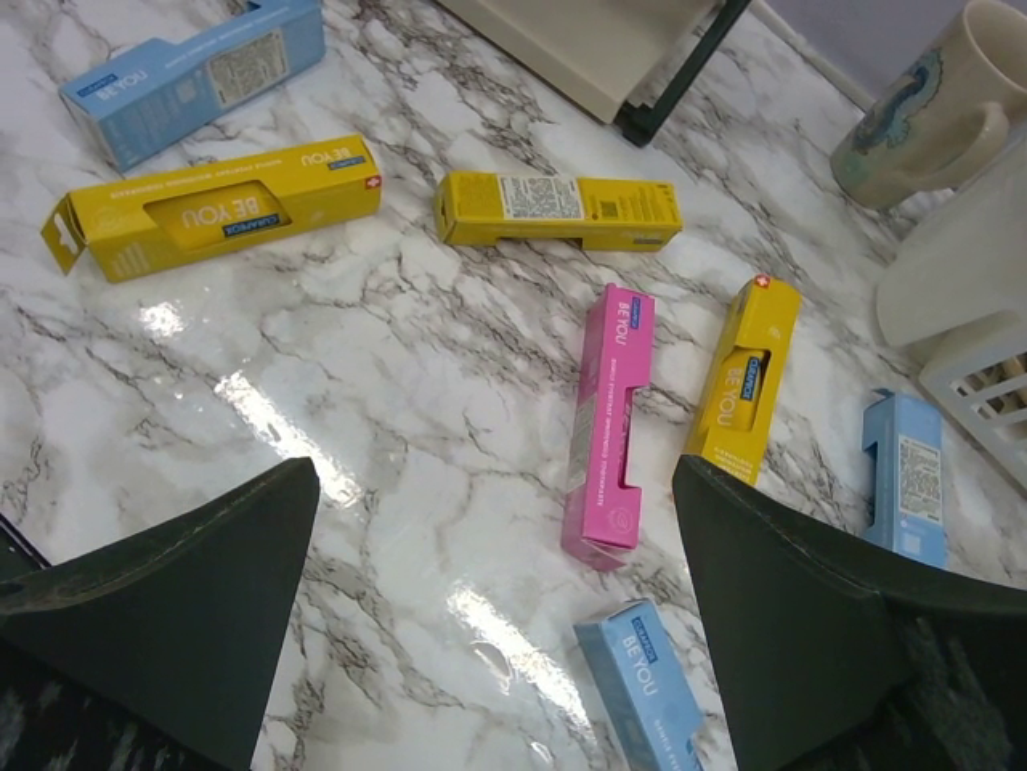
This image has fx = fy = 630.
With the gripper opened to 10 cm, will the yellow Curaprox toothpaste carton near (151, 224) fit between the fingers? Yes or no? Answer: Yes.
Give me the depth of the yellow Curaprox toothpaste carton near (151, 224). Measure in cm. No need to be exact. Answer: Roughly 32 cm.
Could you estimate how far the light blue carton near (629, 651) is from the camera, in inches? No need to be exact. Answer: Roughly 12 in.
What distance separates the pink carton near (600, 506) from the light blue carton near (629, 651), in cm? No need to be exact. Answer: Roughly 7 cm.
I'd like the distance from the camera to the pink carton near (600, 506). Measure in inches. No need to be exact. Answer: Roughly 13 in.
